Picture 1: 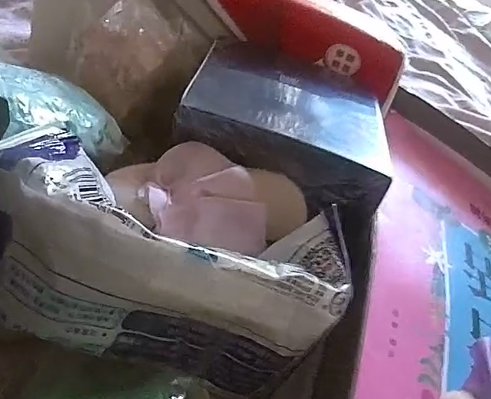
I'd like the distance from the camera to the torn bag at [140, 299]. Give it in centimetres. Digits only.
10.0
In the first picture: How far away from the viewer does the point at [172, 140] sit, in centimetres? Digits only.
15.7
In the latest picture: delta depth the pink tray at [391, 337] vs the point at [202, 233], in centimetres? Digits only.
4.4
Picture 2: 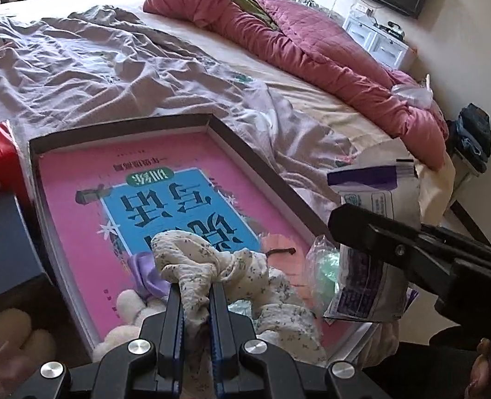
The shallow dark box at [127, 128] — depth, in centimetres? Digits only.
28.4
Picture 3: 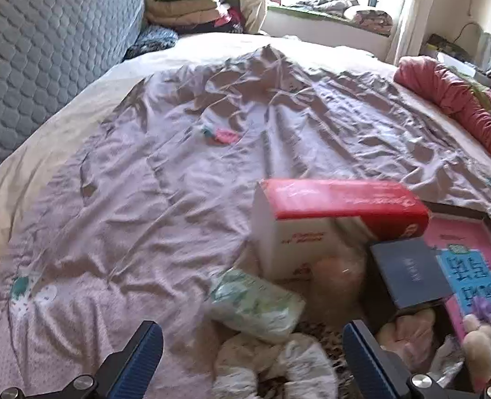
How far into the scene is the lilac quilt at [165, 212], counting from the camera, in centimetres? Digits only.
31.9
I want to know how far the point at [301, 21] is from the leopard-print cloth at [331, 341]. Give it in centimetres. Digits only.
303.8
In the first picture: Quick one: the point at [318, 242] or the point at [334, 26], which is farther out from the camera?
point at [334, 26]
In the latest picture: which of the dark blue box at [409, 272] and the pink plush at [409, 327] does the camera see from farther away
dark blue box
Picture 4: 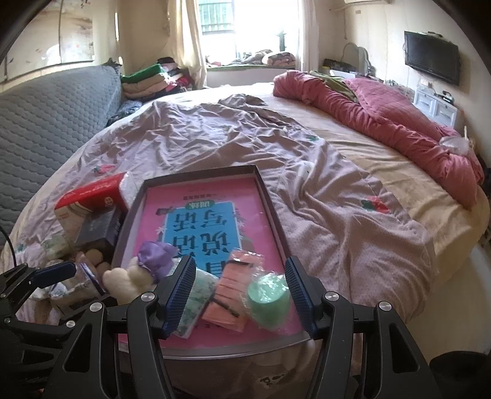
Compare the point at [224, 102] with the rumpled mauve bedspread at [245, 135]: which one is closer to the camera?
rumpled mauve bedspread at [245, 135]
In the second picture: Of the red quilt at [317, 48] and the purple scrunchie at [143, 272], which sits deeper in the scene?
red quilt
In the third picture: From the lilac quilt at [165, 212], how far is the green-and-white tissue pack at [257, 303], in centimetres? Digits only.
16.6
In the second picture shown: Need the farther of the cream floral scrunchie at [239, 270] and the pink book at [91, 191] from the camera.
pink book
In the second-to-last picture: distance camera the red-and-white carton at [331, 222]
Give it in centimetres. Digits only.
23.4
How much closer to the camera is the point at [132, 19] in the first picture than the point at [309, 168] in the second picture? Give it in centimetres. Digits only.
17.1
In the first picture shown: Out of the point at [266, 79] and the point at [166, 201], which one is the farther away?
point at [266, 79]
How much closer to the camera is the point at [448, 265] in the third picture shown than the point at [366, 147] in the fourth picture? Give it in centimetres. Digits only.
19.5
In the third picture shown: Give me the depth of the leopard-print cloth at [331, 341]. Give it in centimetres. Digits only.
20.8
